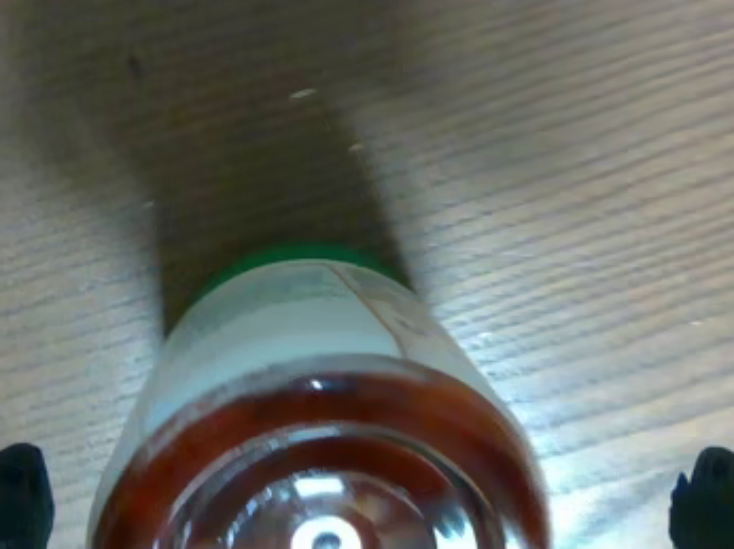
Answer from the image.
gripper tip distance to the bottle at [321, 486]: 6 mm
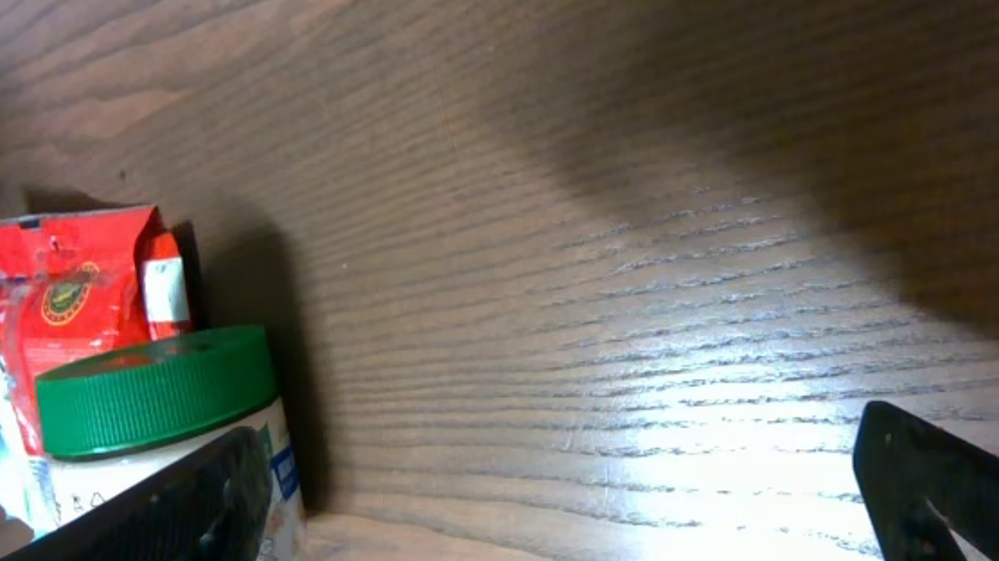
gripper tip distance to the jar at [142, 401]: 137 mm
